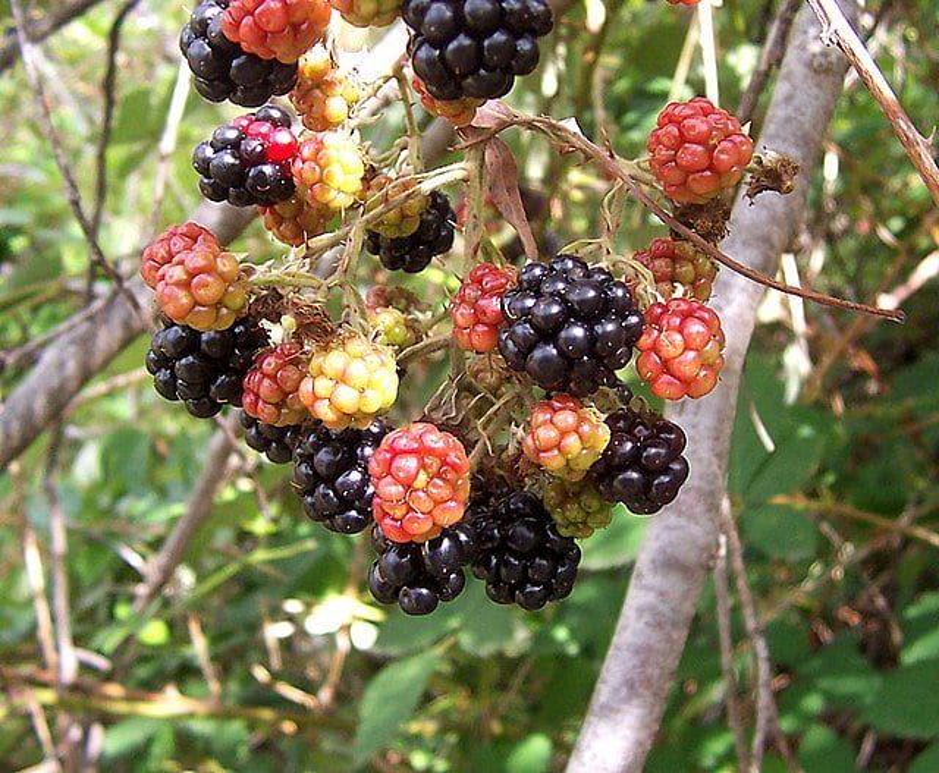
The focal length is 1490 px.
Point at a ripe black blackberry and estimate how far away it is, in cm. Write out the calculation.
Pixel: (568, 326)
Opposite edges: (502, 297), (631, 352)
Apparent size = √((631 − 502)² + (352 − 297)²) = 140 px
Real size ≈ 2.0 cm
Distance = focal length × real size / apparent size = 1490 × 2.0 / 140 = 21.3 cm
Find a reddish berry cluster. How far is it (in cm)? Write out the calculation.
Pixel: (418, 483)
Opposite edges: (407, 541), (430, 424)
Apparent size = √((430 − 407)² + (541 − 424)²) = 119 px
Real size ≈ 1.7 cm
Distance = focal length × real size / apparent size = 1490 × 1.7 / 119 = 21.3 cm
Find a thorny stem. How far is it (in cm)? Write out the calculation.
Pixel: (659, 211)
Opposite edges: (501, 106), (901, 321)
Apparent size = √((901 − 501)² + (321 − 106)²) = 454 px
Real size ≈ 6.7 cm
Distance = focal length × real size / apparent size = 1490 × 6.7 / 454 = 22.0 cm
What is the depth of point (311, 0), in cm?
20.1
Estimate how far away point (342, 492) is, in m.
0.221
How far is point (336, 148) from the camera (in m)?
0.221
